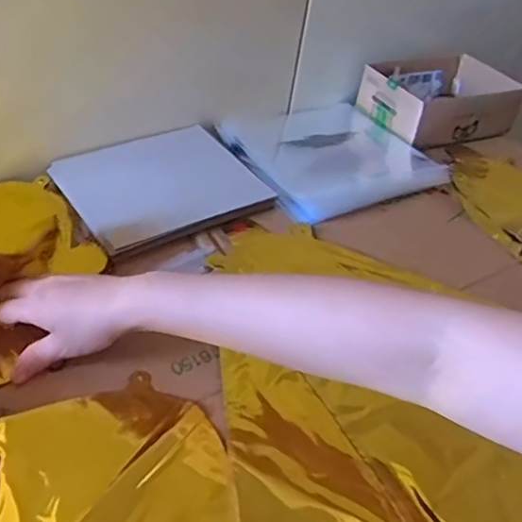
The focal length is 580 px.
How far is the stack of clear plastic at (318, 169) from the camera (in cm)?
72.9
